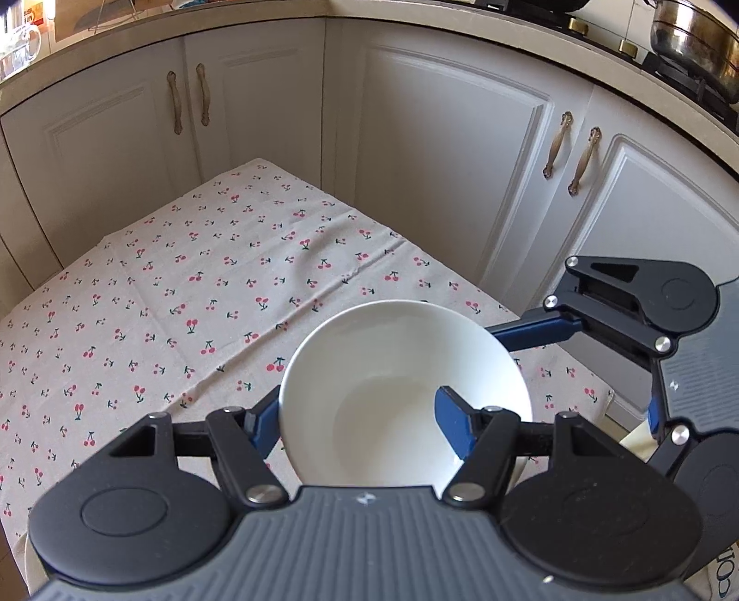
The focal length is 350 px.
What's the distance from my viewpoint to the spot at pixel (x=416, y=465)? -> The camera is 15.5 centimetres from the spot at pixel (x=416, y=465).
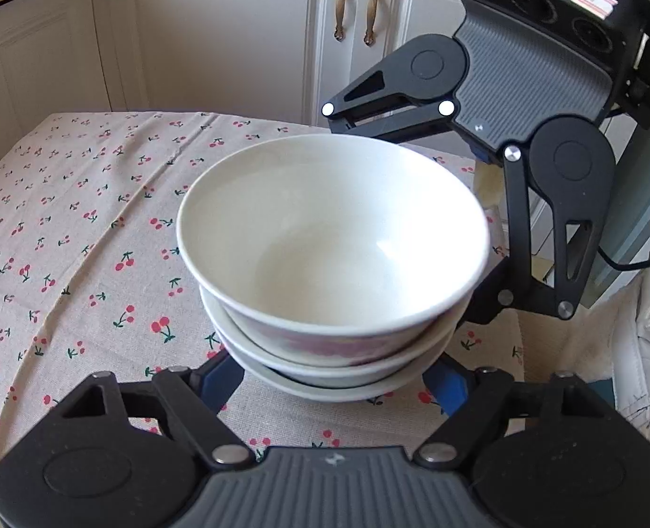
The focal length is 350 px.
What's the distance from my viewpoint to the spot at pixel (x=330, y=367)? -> The camera is 10.0 centimetres from the spot at pixel (x=330, y=367).
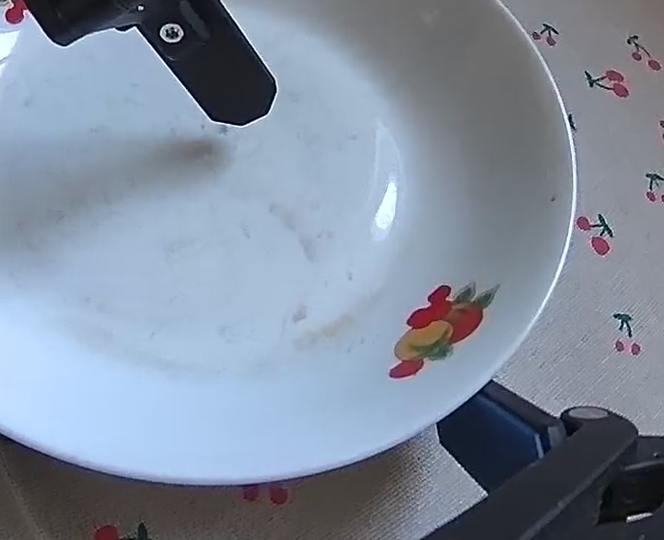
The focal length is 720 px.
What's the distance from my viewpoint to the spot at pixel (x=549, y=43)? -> The camera is 24.4 centimetres from the spot at pixel (x=549, y=43).
